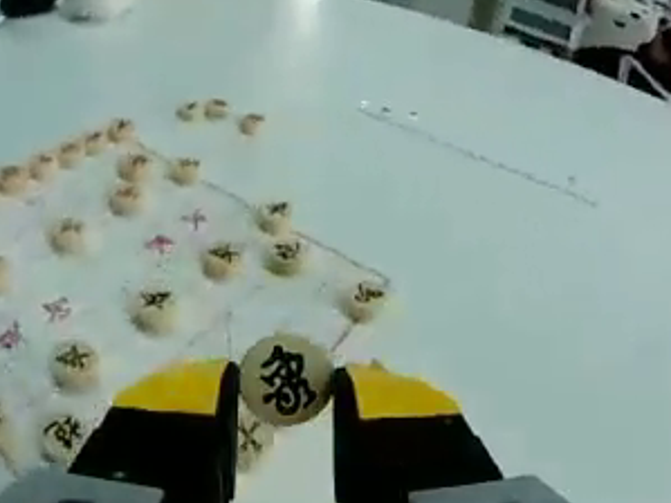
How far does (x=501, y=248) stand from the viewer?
0.37 metres

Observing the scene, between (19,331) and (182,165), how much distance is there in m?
0.20

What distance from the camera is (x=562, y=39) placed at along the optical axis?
2.28m

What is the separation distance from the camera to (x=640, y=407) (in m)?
0.26

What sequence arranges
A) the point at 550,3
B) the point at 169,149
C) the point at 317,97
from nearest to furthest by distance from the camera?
the point at 169,149
the point at 317,97
the point at 550,3

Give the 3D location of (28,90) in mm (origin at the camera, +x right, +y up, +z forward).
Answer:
(-358, 171, 444)

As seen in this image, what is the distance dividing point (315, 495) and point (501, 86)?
2.142 feet

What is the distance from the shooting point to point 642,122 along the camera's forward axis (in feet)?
2.22

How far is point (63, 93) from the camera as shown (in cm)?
45.3

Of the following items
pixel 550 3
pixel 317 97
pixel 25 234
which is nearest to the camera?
pixel 25 234

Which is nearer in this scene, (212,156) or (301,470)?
(301,470)

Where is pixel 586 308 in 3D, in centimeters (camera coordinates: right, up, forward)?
(19.1, -5.3, 32.7)

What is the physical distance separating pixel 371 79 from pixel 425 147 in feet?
0.59

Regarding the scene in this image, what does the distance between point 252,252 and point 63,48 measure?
0.50 metres

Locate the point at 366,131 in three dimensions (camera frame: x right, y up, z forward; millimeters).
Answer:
(34, 125, 488)

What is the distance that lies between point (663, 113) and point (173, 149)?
2.875 feet

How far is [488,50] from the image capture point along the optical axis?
2.721ft

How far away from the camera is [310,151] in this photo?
43.9 centimetres

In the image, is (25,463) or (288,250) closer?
(25,463)

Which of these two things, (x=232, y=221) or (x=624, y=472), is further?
(x=232, y=221)

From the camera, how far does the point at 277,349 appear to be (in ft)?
0.41

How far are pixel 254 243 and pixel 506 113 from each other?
16.69 inches

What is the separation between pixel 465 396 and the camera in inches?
10.35
